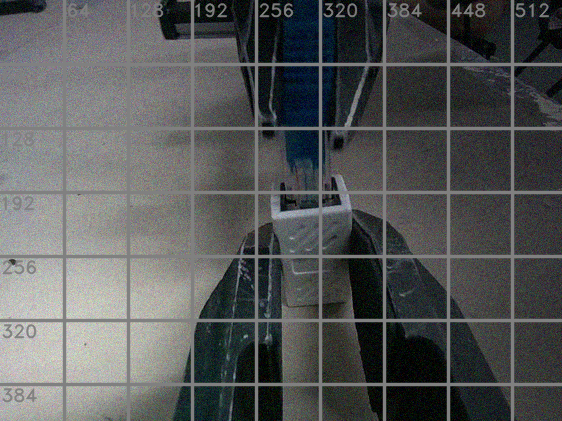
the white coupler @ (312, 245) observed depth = 9 cm
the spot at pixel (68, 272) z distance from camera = 11 cm
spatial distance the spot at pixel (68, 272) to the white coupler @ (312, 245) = 8 cm
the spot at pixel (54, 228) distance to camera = 12 cm
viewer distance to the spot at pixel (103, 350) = 9 cm
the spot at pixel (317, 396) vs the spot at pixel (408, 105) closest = the spot at pixel (317, 396)
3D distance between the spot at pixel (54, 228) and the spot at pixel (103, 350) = 6 cm
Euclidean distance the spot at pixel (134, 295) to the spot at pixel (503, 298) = 10 cm
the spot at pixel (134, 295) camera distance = 10 cm
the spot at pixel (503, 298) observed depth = 9 cm
